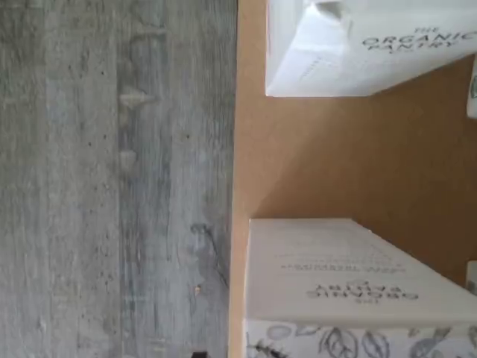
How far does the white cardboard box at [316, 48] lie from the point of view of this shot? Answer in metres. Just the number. 0.138
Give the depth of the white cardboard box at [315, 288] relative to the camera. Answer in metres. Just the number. 0.132
